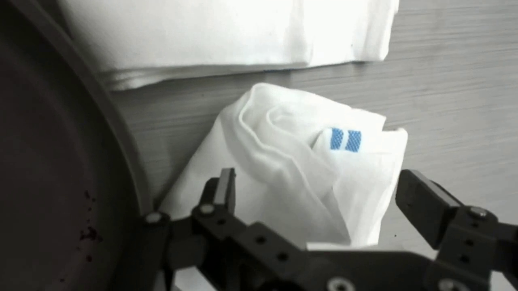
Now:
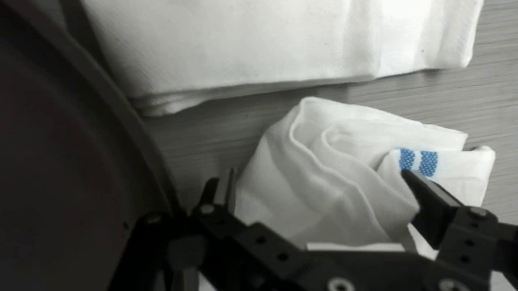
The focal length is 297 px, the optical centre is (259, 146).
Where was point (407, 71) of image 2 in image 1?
[339, 62]
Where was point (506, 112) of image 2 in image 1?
[419, 100]
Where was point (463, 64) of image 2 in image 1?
[381, 57]
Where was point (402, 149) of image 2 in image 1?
[333, 129]
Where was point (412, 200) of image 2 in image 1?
[337, 166]
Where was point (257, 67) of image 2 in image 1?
[211, 50]
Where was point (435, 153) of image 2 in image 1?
[359, 132]
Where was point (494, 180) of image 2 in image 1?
[411, 157]
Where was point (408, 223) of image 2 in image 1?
[335, 188]
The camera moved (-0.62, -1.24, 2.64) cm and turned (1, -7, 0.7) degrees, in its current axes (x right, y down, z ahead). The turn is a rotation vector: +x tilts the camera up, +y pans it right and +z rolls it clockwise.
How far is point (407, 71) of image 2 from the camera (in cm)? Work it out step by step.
Match in image 1: (339, 62)
Lens distortion: small
Without the rotation = (339, 62) rotated by (-1, 7, -0.7) degrees = (378, 63)
Shift in x = 378 − 407 = -29 px
Pixels from centre = 378 − 259 = 119 px
Depth = (focal length × move right − pixels from centre × move ahead) ÷ shift = (297 × (-0.62) − 119 × 2.64) ÷ (-29) = (-184.14 − 314.16) ÷ (-29) = -498.3 ÷ (-29) = 17.2 cm
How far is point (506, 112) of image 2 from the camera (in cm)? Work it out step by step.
Match in image 1: (419, 100)
Lens distortion: small
Without the rotation = (419, 100) rotated by (-1, 7, -0.7) degrees = (468, 100)
Shift in x = 468 − 506 = -38 px
Pixels from centre = 468 − 259 = 209 px
Depth = (focal length × move right − pixels from centre × move ahead) ÷ shift = (297 × (-0.62) − 209 × 2.64) ÷ (-38) = (-184.14 − 551.76) ÷ (-38) = -735.9 ÷ (-38) = 19.4 cm
